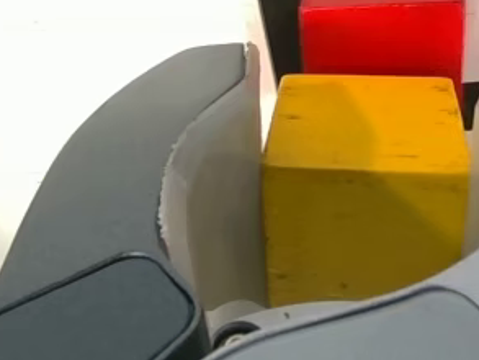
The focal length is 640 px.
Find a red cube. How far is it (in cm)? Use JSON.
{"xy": [380, 13], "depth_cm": 15.6}
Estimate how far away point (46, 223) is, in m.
0.080
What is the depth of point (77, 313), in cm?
6.9
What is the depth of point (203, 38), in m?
0.213
